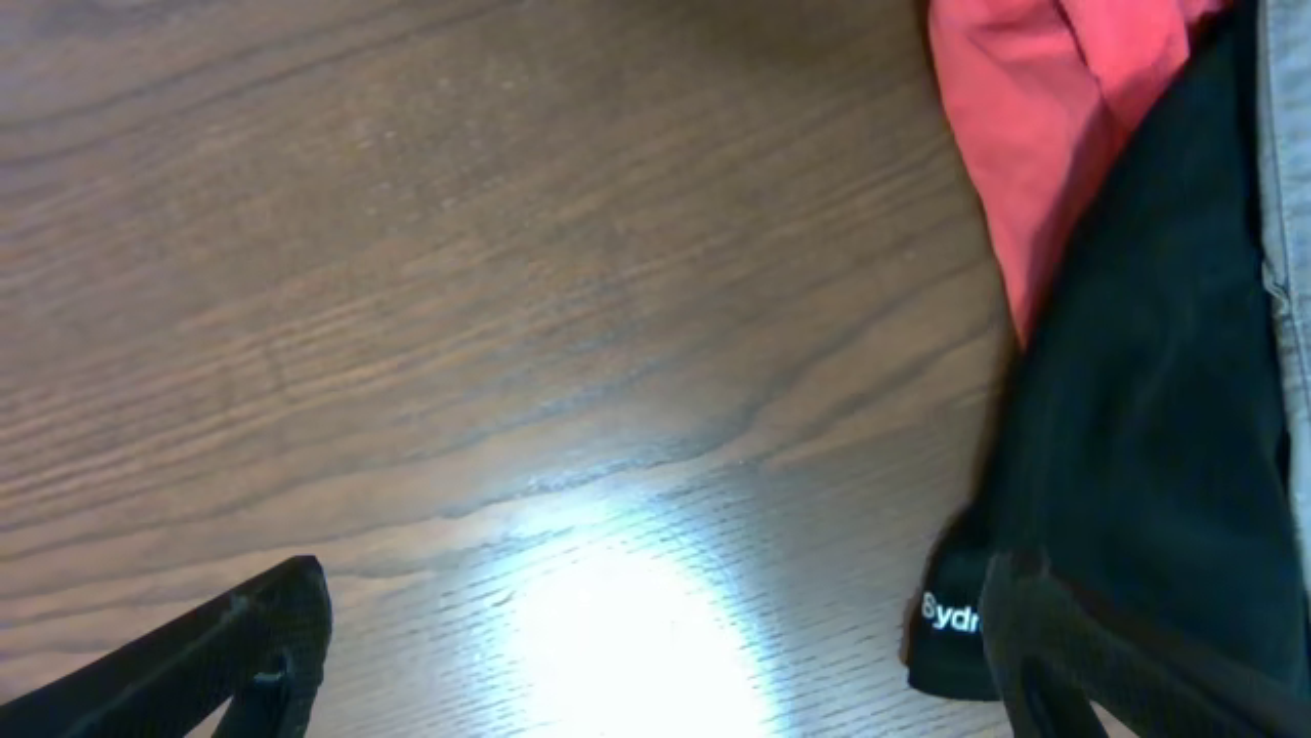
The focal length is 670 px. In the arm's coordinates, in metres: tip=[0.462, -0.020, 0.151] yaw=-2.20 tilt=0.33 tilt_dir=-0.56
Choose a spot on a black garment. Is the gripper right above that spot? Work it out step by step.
Black garment: pixel (1135, 462)
Where the gripper would land: (662, 414)
Error right in the picture ~ 0.168 m
Error up in the picture ~ -0.013 m
Picture right, in the arm's axes = (cos(yaw), sin(yaw)) = (cos(-2.20), sin(-2.20)) = (-0.589, -0.808)
Picture up, in the arm's axes = (-sin(yaw), cos(yaw)) = (0.808, -0.589)
Move = error right * picture right + error up * picture up = 0.168 * (-0.589, -0.808) + (-0.013) * (0.808, -0.589) = (-0.109, -0.128) m
Goal = tip + move = (0.462, -0.020) + (-0.109, -0.128) = (0.353, -0.148) m
Distance to move = sqrt((-0.109)**2 + (-0.128)**2) = 0.168 m
Lined up (within 0.02 m)? 0.168 >= 0.02, so no
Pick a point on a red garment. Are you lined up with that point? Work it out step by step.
Red garment: pixel (1058, 68)
Where the gripper would land: (662, 414)
Error right in the picture ~ 0.134 m
Error up in the picture ~ 0.122 m
Picture right, in the arm's axes = (cos(yaw), sin(yaw)) = (cos(-2.20), sin(-2.20)) = (-0.589, -0.808)
Picture up, in the arm's axes = (-sin(yaw), cos(yaw)) = (0.808, -0.589)
Move = error right * picture right + error up * picture up = 0.134 * (-0.589, -0.808) + 0.122 * (0.808, -0.589) = (0.020, -0.180) m
Goal = tip + move = (0.462, -0.020) + (0.020, -0.180) = (0.482, -0.200) m
Distance to move = sqrt(0.020**2 + (-0.180)**2) = 0.181 m
Lined up (within 0.02 m)? 0.181 >= 0.02, so no
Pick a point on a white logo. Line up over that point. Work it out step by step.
White logo: pixel (957, 618)
Where the gripper would land: (662, 414)
Error right in the picture ~ 0.113 m
Error up in the picture ~ -0.076 m
Picture right, in the arm's axes = (cos(yaw), sin(yaw)) = (cos(-2.20), sin(-2.20)) = (-0.589, -0.808)
Picture up, in the arm's axes = (-sin(yaw), cos(yaw)) = (0.808, -0.589)
Move = error right * picture right + error up * picture up = 0.113 * (-0.589, -0.808) + (-0.076) * (0.808, -0.589) = (-0.128, -0.047) m
Goal = tip + move = (0.462, -0.020) + (-0.128, -0.047) = (0.334, -0.067) m
Distance to move = sqrt((-0.128)**2 + (-0.047)**2) = 0.136 m
Lined up before the move (within 0.02 m)? 0.136 >= 0.02, so no
